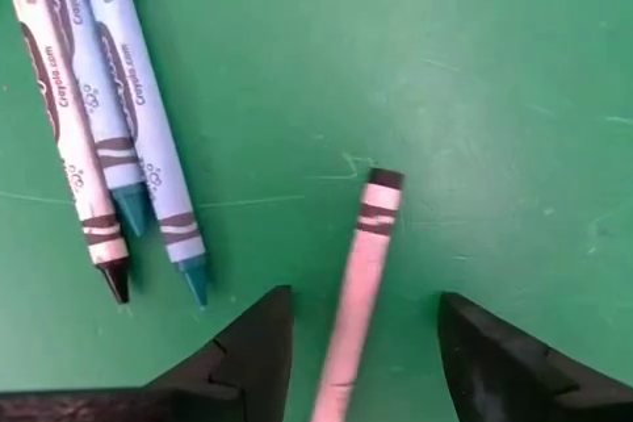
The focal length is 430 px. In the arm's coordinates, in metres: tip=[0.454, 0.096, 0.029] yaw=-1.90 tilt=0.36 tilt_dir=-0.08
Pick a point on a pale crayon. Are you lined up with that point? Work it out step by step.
Pale crayon: pixel (351, 289)
Spot straight below the gripper: (369, 310)
Error right in the picture ~ -0.004 m
Error up in the picture ~ 0.006 m
Picture right, in the arm's axes = (cos(yaw), sin(yaw)) = (cos(-1.90), sin(-1.90)) = (-0.323, -0.946)
Picture up, in the arm's axes = (-sin(yaw), cos(yaw)) = (0.946, -0.323)
Move = error right * picture right + error up * picture up = -0.004 * (-0.323, -0.946) + 0.006 * (0.946, -0.323) = (0.007, 0.002) m
New position = tip + move = (0.454, 0.096) + (0.007, 0.002) = (0.461, 0.098) m
Distance to move = sqrt(0.007**2 + 0.002**2) = 0.007 m
Lined up (within 0.02 m)? 0.007 < 0.02, so yes
